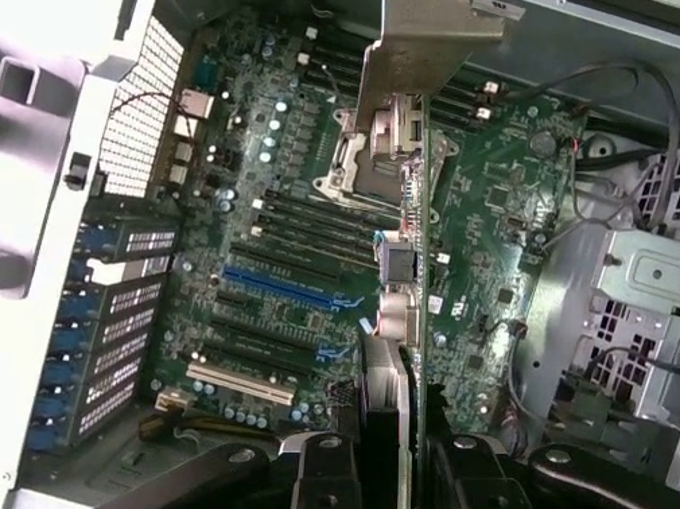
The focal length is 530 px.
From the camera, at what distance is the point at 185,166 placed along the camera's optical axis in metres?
0.408

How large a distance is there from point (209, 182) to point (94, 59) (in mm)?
145

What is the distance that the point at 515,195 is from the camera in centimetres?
41.7

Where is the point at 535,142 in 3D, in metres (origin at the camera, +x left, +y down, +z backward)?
(-0.154, -0.089, -0.412)

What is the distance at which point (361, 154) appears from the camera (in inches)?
16.36

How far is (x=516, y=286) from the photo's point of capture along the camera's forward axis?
421mm

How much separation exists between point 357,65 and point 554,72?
14.6 cm

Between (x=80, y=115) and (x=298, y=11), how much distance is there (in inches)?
7.80

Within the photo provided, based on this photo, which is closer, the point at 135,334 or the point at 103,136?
the point at 103,136

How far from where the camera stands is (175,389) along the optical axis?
1.409 ft

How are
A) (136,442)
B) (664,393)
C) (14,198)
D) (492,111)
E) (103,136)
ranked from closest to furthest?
(103,136), (664,393), (136,442), (492,111), (14,198)

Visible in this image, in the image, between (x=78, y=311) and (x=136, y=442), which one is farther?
(x=136, y=442)

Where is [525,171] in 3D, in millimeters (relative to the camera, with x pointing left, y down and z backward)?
(-148, -66, -416)

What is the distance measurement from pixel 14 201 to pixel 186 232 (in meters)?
0.153

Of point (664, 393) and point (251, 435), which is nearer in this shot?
point (664, 393)

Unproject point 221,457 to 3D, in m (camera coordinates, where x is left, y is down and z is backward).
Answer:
(0.023, 0.039, -0.102)

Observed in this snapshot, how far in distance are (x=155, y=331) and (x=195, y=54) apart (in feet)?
0.717

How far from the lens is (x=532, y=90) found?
0.401 metres

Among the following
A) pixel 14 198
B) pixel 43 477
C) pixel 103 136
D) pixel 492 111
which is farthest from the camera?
pixel 14 198

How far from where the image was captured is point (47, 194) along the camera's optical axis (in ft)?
1.460

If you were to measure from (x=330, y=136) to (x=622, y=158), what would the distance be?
9.51 inches

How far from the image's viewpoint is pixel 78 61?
1.438 ft

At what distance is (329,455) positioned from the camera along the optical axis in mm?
104
